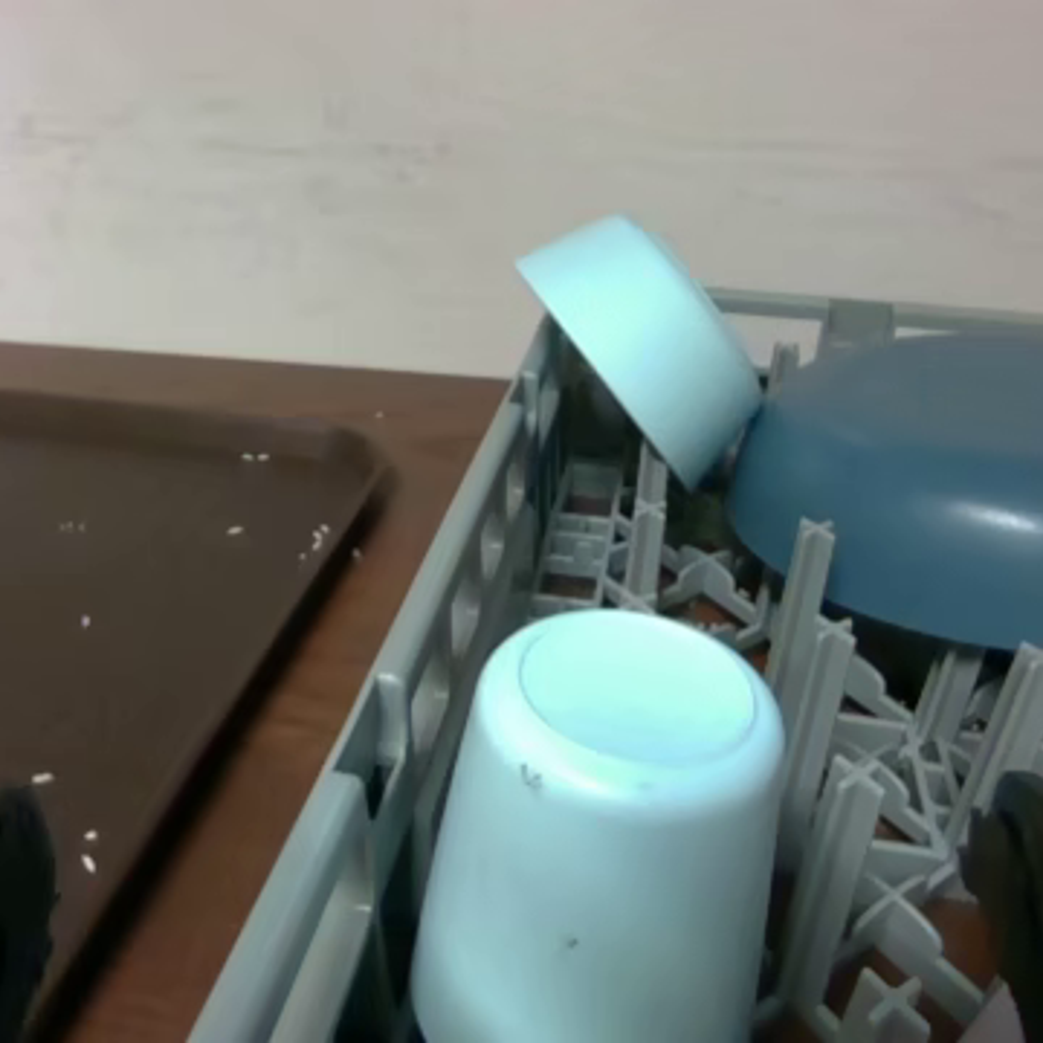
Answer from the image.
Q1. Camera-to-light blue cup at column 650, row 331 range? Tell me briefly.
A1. Roughly 333 mm from the viewpoint.

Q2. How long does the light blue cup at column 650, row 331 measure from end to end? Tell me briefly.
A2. 99 mm.

